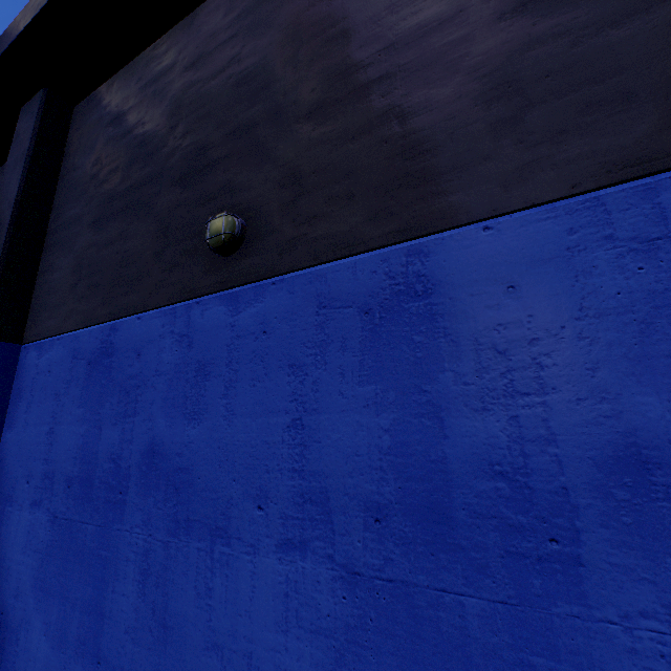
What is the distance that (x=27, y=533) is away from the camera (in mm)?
4289

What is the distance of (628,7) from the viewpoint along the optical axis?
2305 mm

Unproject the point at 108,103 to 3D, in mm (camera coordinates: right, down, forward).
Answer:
(-4118, -4213, 6086)

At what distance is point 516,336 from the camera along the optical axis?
2184mm

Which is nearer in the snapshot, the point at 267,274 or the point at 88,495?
the point at 267,274

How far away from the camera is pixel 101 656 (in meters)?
3.25

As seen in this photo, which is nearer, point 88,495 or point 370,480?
point 370,480

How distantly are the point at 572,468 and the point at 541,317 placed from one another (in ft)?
2.96

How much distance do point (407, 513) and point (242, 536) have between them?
4.79 ft

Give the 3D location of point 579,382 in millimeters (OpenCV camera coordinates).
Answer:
(1437, 275, 1978)

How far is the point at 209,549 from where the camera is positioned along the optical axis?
2.94 meters

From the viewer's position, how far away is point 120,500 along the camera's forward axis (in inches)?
142

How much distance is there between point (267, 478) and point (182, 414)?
125cm

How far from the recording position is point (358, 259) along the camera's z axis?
2.88 metres

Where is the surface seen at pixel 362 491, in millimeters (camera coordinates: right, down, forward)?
(194, 1128, 2430)

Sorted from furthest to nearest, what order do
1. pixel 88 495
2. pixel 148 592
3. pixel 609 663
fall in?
pixel 88 495 > pixel 148 592 > pixel 609 663

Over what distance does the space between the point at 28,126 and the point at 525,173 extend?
864 cm

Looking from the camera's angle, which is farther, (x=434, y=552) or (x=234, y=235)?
(x=234, y=235)

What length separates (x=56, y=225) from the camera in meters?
5.98

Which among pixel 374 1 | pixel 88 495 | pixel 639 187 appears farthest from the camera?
pixel 88 495

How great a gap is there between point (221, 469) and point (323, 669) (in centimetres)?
162

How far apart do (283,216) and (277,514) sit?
2.74m

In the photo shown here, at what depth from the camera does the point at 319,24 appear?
3.80m
